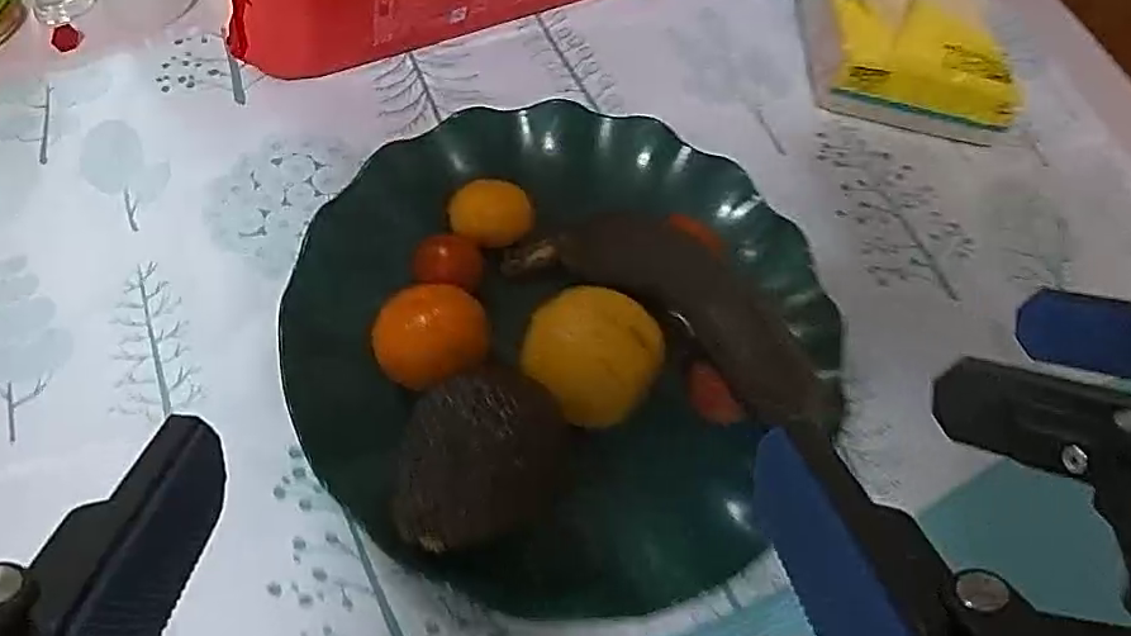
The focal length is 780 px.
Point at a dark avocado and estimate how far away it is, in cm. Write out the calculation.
Position in the image: (478, 459)
Edges: (390, 503), (560, 416)
Size in pixels = √((560 - 390)² + (503 - 416)²) = 191 px
Real size ≈ 6.6 cm
Depth = focal length · real size / size in pixels = 780 · 6.6 / 191 = 27.0 cm
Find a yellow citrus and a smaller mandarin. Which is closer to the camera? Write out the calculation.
Yellow citrus: at (594, 356), depth ≈ 27.9 cm
Smaller mandarin: at (492, 212), depth ≈ 34.2 cm
Compare the depths: 27.9 < 34.2
Closer to the camera: yellow citrus
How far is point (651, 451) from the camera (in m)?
0.309
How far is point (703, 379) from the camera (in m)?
0.306
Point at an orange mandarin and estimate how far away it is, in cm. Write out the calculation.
Position in the image: (429, 335)
Edges: (374, 357), (483, 307)
Size in pixels = √((483 - 374)² + (357 - 307)²) = 120 px
Real size ≈ 4.7 cm
Depth = focal length · real size / size in pixels = 780 · 4.7 / 120 = 30.6 cm
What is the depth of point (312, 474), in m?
0.298
